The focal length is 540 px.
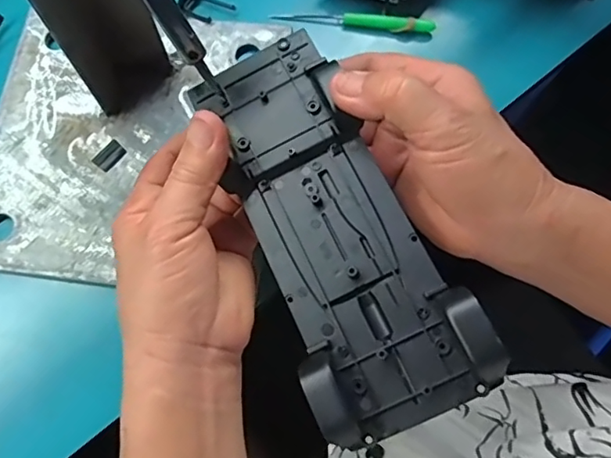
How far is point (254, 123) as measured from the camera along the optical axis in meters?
0.28

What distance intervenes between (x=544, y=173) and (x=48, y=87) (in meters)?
0.32

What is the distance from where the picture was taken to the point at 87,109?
1.187 ft

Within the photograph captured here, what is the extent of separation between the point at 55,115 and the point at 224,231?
0.540 feet

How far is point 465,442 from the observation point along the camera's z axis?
1.181ft

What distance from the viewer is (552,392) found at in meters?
0.35

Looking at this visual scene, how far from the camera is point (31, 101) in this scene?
361 millimetres

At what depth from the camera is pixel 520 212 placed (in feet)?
0.83

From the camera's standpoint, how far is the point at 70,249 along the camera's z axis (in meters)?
0.33

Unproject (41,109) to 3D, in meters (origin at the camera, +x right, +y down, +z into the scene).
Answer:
(-0.183, -0.083, 0.360)

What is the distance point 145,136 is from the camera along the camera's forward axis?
0.36m

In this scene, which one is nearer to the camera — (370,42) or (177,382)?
(177,382)

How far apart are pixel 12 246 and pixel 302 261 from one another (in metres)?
0.20

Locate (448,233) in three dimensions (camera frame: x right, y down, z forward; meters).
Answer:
(0.070, 0.002, 0.274)

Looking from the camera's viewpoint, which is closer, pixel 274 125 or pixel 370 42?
pixel 274 125

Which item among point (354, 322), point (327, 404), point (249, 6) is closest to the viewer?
point (327, 404)

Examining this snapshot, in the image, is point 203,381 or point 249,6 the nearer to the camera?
point 203,381

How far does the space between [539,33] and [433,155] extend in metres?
0.22

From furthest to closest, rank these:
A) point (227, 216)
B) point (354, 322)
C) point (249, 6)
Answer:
1. point (249, 6)
2. point (227, 216)
3. point (354, 322)

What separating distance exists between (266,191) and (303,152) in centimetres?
2.7

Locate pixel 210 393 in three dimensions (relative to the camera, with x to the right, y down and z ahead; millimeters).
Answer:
(-45, 76, 254)

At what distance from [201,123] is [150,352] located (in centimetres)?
10.6

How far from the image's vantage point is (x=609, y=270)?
0.892 ft
